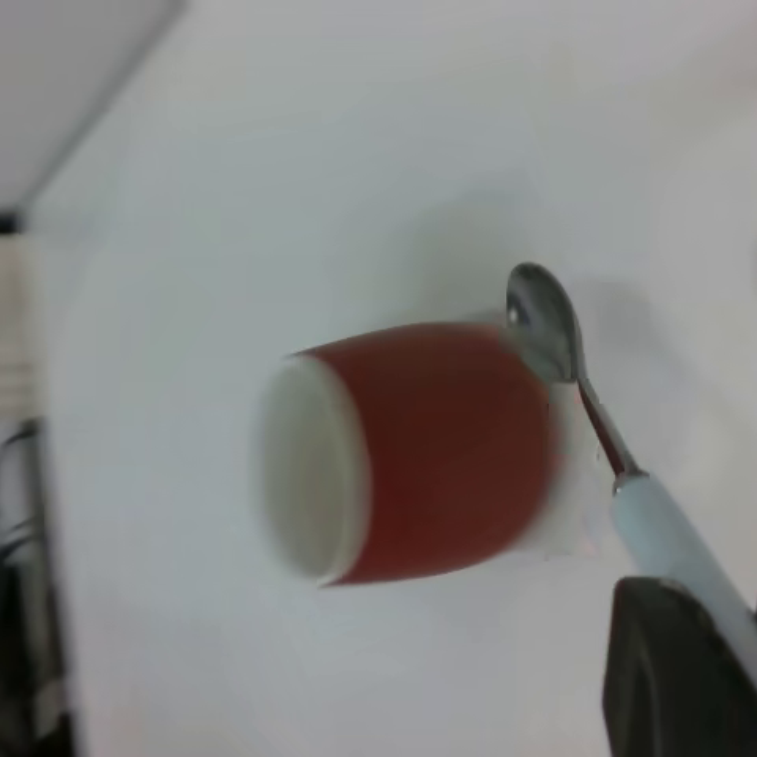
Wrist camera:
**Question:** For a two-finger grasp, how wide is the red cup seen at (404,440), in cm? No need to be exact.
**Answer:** 11 cm.

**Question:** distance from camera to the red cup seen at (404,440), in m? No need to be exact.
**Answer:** 0.31 m.

